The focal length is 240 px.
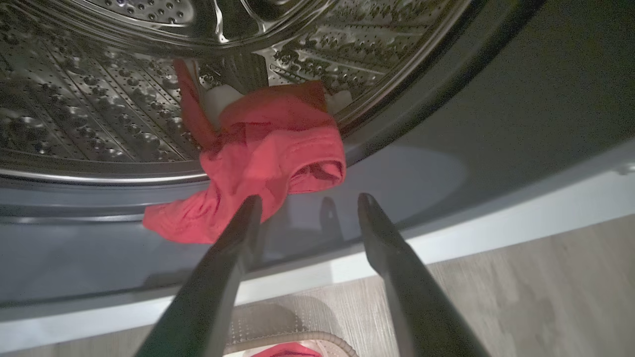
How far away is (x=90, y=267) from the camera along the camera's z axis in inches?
6.00

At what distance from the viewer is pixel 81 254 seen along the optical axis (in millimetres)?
154

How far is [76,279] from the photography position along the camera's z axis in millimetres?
147

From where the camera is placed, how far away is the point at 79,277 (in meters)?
0.148

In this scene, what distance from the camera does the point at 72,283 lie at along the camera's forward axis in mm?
146

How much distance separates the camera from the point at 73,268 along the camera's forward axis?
5.86 inches
